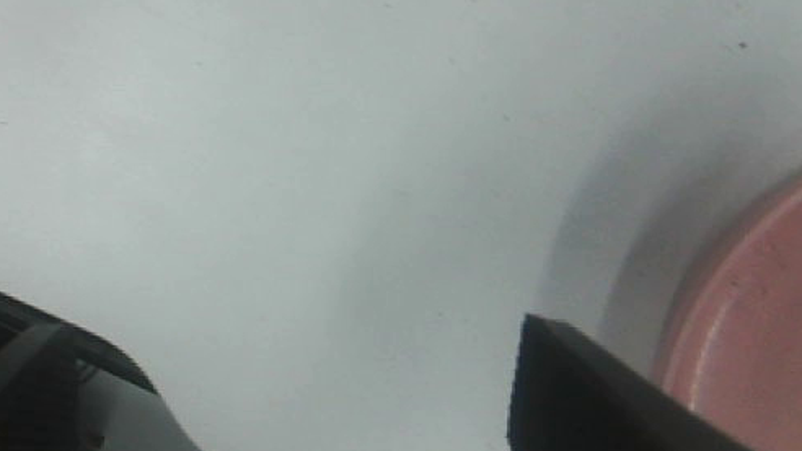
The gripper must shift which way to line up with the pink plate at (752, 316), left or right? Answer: right
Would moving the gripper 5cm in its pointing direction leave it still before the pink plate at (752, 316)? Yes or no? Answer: Yes
